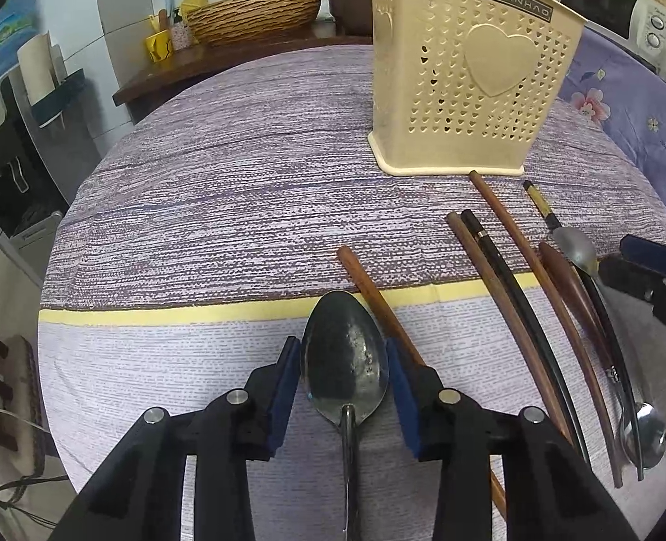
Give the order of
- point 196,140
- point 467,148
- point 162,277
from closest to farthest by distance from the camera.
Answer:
point 162,277 < point 467,148 < point 196,140

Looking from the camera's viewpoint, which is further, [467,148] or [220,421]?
[467,148]

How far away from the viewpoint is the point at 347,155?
209 mm

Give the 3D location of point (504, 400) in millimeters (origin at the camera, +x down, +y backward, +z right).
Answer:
(63, -110, 81)

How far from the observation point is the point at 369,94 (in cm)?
28.0

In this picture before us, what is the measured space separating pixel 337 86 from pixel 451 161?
195 millimetres

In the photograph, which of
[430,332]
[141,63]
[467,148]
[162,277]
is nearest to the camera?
[430,332]

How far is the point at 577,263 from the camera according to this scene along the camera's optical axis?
0.137 m

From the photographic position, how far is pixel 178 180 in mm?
201

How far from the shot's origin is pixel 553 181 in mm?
201

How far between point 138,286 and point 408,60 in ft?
0.681

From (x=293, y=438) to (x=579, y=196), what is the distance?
29.7cm

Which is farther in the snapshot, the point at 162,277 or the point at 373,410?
the point at 162,277

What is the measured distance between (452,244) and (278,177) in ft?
0.419

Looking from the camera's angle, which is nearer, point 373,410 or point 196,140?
point 373,410

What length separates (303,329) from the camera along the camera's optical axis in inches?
5.34

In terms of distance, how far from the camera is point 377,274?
152mm

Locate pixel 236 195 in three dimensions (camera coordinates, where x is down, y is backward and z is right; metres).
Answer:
(-0.052, -0.190, -0.068)

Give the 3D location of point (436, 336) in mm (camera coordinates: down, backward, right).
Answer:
(32, -131, 50)

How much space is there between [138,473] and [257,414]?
4.0cm

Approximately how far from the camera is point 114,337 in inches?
5.18

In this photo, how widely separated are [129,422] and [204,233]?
124 mm

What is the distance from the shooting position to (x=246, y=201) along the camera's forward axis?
186mm
